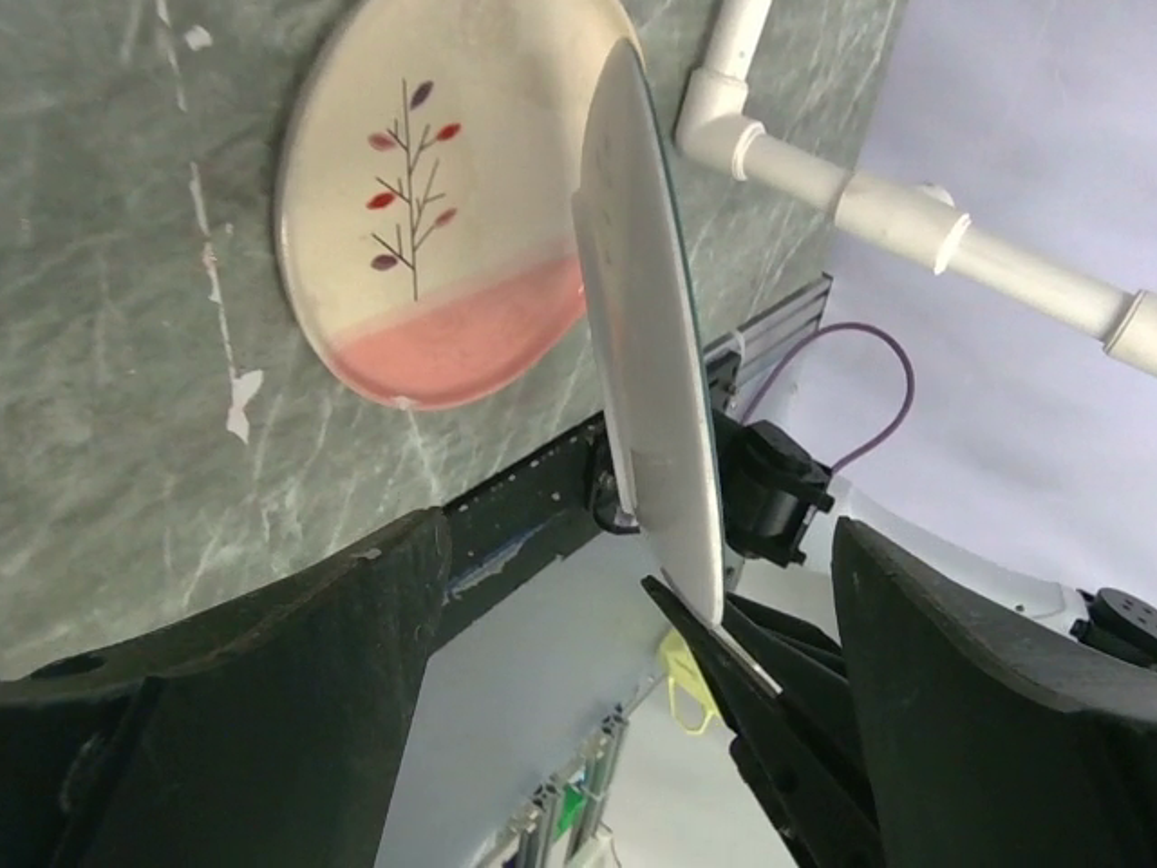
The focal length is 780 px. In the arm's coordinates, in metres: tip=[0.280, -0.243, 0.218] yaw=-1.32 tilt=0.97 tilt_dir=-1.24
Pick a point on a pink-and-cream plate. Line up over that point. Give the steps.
Pink-and-cream plate: at (432, 201)
Going straight down, the gripper lands at: (84, 207)
Gap right in the picture ~ 0.117 m
Gap up in the picture ~ -0.051 m
Picture right, in the arm's axes = (cos(yaw), sin(yaw)) = (cos(-1.32), sin(-1.32)) = (0.248, -0.969)
Picture up, in the arm's axes = (-sin(yaw), cos(yaw)) = (0.969, 0.248)
Move = gap right * picture right + gap up * picture up = 0.117 * (0.248, -0.969) + (-0.051) * (0.969, 0.248) = (-0.020, -0.126) m
Goal = tip + move = (0.280, -0.243) + (-0.020, -0.126) = (0.260, -0.369) m
Length of the move = sqrt((-0.020)**2 + (-0.126)**2) = 0.128 m
Already lined up (within 0.02 m)? 0.128 >= 0.02, so no
